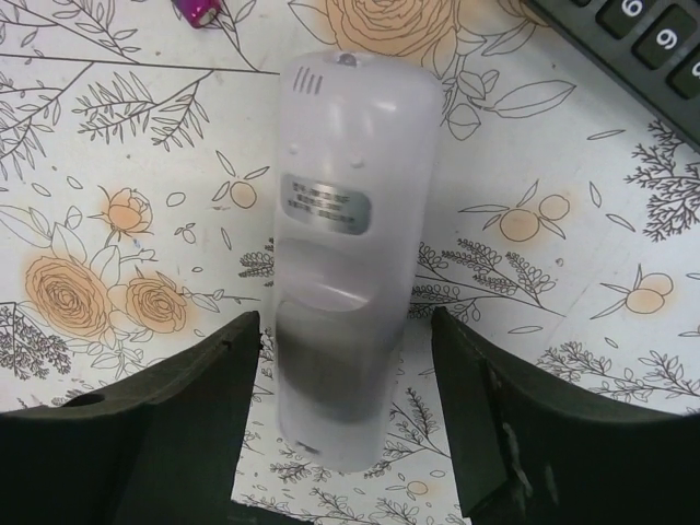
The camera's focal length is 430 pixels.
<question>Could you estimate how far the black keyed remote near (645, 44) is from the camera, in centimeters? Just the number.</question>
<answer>9.0</answer>
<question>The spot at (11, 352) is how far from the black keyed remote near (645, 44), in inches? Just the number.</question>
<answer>10.4</answer>
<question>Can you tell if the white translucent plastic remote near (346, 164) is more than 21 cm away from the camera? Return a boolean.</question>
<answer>false</answer>
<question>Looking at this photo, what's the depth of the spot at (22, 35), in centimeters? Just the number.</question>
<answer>13.3</answer>
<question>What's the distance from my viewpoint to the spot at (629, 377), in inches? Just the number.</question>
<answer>5.8</answer>
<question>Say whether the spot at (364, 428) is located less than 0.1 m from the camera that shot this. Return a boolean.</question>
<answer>false</answer>
